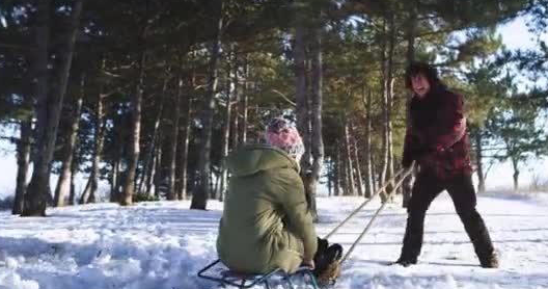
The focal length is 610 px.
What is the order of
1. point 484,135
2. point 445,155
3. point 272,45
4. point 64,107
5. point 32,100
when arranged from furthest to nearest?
point 484,135 > point 64,107 > point 272,45 > point 32,100 > point 445,155

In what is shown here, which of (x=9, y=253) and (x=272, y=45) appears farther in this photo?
(x=272, y=45)

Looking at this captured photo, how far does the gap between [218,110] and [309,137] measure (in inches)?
801

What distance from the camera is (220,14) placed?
55.0ft

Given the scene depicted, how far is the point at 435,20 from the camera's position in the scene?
16048 mm

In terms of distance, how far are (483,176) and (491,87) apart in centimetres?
3064

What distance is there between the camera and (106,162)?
127 ft

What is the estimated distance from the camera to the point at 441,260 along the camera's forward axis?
628 cm

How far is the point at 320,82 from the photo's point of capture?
11.0 meters

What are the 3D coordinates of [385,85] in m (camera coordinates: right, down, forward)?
(3.62, -1.90, 19.72)

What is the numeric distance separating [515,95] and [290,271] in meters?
10.0

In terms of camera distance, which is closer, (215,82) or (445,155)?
(445,155)

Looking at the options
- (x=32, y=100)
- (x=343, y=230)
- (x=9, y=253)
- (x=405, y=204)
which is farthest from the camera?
(x=32, y=100)

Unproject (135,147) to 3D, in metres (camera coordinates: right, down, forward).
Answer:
(-4.19, 0.08, 18.37)

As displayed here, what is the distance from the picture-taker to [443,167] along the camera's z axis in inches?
224

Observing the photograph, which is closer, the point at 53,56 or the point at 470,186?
the point at 470,186

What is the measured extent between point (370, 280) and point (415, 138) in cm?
160

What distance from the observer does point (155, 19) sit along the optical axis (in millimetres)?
19661

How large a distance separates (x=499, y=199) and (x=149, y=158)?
1312 centimetres

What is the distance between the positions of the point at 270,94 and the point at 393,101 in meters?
5.30

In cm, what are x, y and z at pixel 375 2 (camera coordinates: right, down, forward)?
(216, -302, 1296)

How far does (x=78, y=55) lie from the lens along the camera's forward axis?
19.6 meters

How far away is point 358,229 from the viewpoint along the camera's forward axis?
968 centimetres
